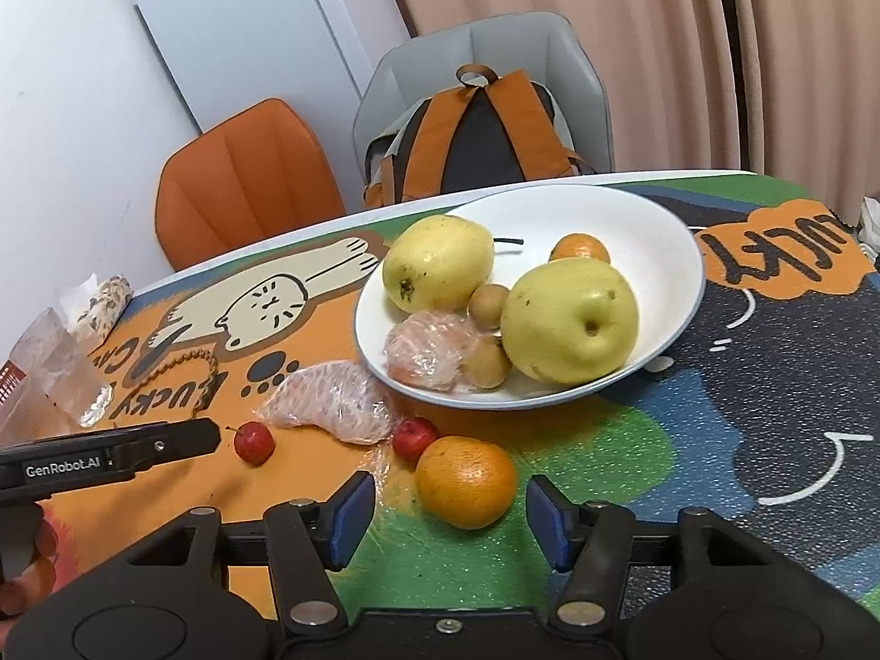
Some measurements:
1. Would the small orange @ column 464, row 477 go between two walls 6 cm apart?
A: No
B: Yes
B: Yes
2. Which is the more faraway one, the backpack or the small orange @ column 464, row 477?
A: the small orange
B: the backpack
B: the backpack
